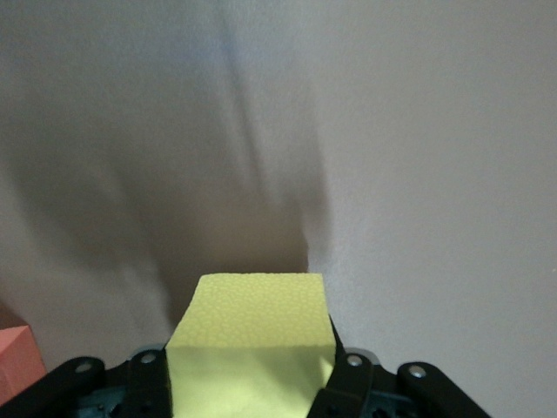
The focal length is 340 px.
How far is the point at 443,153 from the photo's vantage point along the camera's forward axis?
6.83 inches

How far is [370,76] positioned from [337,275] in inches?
4.04

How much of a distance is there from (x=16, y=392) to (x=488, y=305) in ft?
0.832

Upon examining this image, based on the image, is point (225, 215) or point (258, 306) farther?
point (225, 215)

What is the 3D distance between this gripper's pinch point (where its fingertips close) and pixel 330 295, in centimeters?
4.6

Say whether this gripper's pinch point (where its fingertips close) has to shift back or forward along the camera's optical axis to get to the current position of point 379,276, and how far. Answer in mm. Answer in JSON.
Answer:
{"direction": "forward", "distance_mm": 23}

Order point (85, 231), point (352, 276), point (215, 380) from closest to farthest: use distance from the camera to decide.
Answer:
1. point (215, 380)
2. point (85, 231)
3. point (352, 276)

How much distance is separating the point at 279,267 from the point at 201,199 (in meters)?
0.054

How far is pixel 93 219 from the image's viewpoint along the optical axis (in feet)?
0.528

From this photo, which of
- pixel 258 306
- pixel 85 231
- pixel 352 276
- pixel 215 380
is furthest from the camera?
pixel 352 276

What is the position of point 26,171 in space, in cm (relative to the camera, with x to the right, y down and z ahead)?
(-11.6, -1.9, 15.2)

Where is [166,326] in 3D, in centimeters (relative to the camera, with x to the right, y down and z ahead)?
(-6.1, 6.1, 17.9)

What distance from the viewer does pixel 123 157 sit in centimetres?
15.5

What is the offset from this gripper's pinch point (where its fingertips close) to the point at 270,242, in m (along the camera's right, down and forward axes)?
(0.005, -0.047, 0.010)

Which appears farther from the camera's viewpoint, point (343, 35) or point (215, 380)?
point (343, 35)

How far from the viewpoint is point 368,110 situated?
0.536 feet

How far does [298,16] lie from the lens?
0.149 metres

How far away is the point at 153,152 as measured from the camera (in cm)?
15.6

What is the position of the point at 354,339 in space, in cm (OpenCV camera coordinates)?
(4.3, 7.3, 19.5)

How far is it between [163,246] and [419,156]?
137 mm

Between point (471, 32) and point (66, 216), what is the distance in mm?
212

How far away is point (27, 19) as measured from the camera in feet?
0.452

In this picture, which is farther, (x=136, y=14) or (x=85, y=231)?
(x=85, y=231)

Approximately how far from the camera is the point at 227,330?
11.9cm

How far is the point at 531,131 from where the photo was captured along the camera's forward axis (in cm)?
17.6

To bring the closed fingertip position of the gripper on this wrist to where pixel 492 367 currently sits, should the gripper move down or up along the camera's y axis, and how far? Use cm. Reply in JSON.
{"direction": "down", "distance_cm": 3.6}

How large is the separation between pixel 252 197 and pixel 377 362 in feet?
0.299
